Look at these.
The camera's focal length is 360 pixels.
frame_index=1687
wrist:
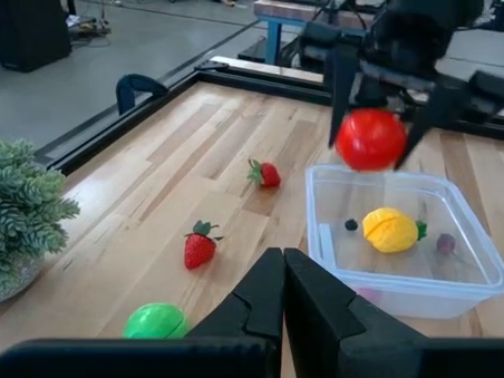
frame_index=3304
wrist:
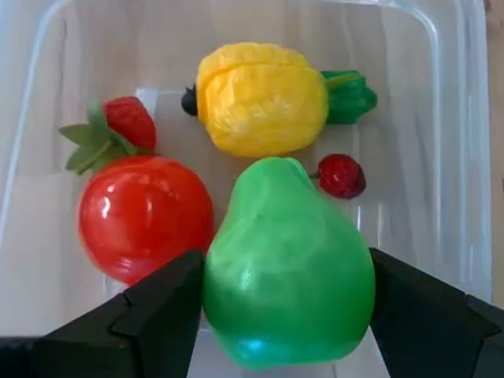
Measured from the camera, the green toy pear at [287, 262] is 8.6 cm away.
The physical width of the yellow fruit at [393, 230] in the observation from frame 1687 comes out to 6.1 cm.
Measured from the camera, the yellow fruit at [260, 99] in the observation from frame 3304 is 13.8 cm away.
